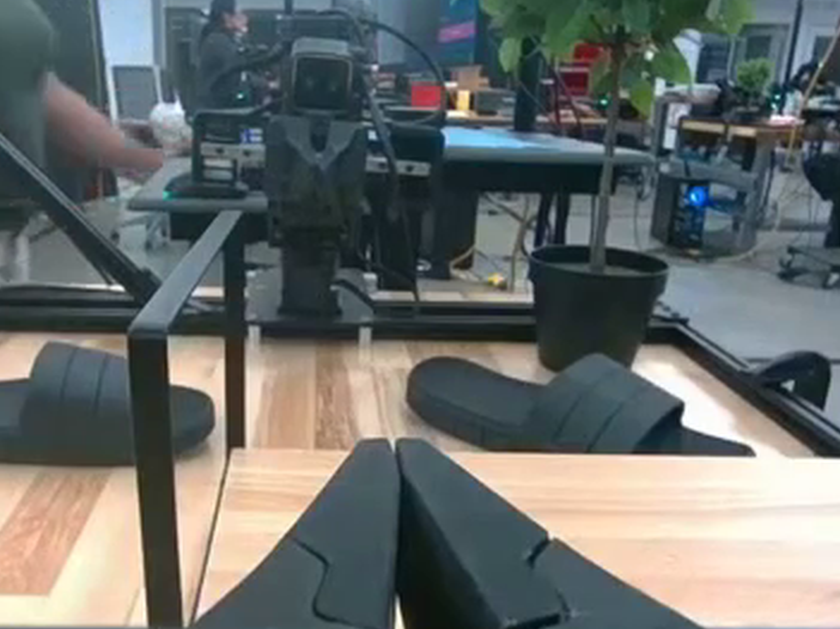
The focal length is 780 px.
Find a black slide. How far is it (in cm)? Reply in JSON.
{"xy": [599, 412], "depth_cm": 48.9}
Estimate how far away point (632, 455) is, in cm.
44.4
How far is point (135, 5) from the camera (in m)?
3.437
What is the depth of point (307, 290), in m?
0.757
